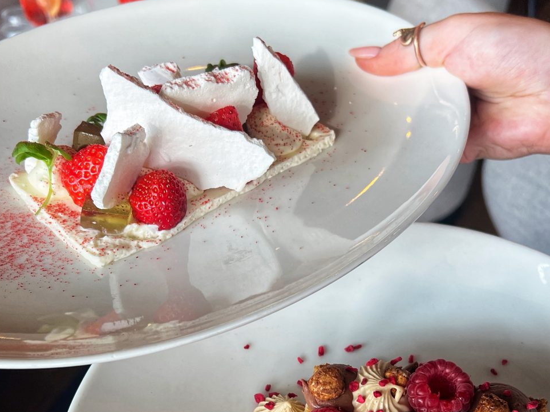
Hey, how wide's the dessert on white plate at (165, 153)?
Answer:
Roughly 6.7 centimeters.
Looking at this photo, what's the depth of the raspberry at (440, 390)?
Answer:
Roughly 32.4 centimeters.
